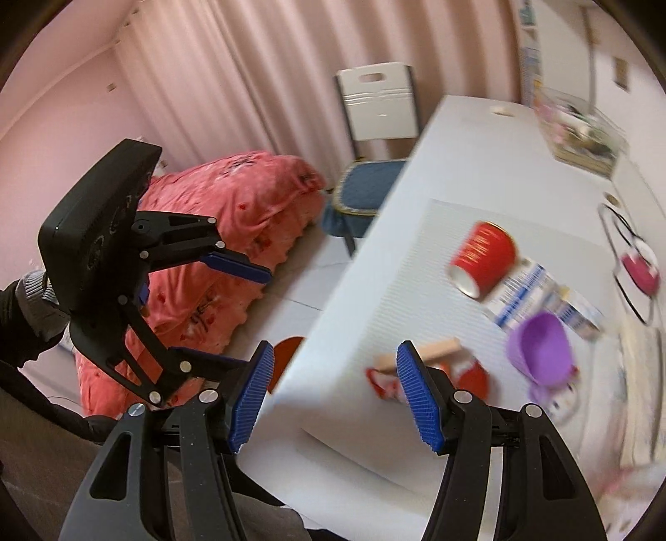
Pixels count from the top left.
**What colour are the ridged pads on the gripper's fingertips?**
The ridged pads are blue.

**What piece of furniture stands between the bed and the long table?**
a chair

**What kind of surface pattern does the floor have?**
square tiles with visible joint lines

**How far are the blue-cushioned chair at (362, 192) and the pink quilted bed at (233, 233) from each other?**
577 mm.

